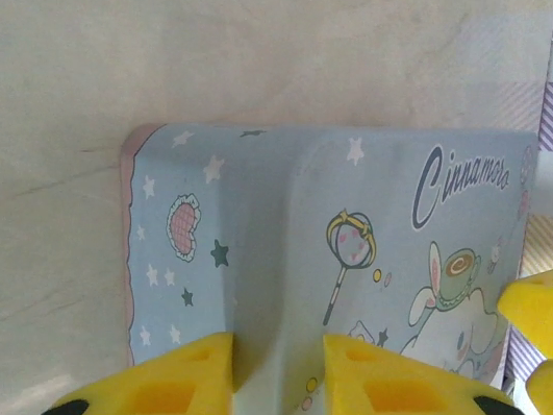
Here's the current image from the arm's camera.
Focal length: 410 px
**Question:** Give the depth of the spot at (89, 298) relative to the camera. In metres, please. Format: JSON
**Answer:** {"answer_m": 0.128}

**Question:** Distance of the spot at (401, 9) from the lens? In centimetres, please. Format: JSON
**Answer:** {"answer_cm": 22.2}

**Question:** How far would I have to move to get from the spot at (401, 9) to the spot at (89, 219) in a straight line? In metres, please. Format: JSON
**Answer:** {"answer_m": 0.196}

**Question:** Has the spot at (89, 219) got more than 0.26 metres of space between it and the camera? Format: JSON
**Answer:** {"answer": false}

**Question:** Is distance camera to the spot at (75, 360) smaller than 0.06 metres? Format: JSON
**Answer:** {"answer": false}

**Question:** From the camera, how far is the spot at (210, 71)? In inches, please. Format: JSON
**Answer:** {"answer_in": 5.7}

